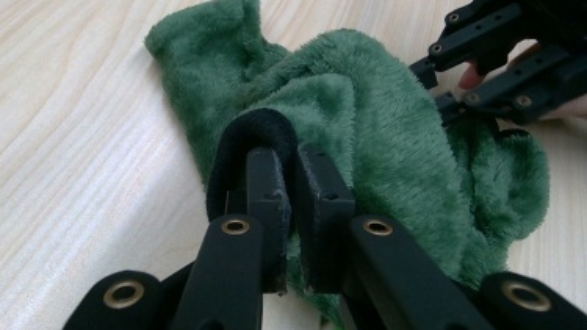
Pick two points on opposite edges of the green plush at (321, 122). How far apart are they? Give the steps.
Real size ≈ 24.1 cm
Endpoints: (155, 57), (544, 211)
Size in the image = √((544 − 155)² + (211 − 57)²) = 418 px
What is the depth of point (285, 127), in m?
0.106
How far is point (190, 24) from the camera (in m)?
0.207
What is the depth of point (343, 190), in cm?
8.1
